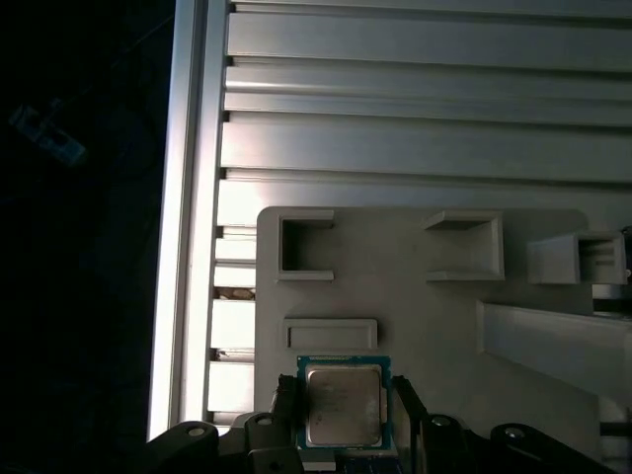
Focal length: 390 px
### the grey fixture plate @ column 415, row 316 further than 40 centimetres from cam
Yes or no?
No

### the slatted aluminium bench @ column 395, row 148 further than 10 centimetres from cam
Yes or no?
Yes

### point column 126, row 265 further than 200 centimetres from cam
Yes or no?
No

### point column 332, row 351 further than 10 centimetres from cam
Yes or no?
Yes

### point column 276, row 102 further than 50 centimetres from cam
Yes or no?
No

### point column 540, row 287 further than 13 centimetres from cam
Yes or no?
Yes

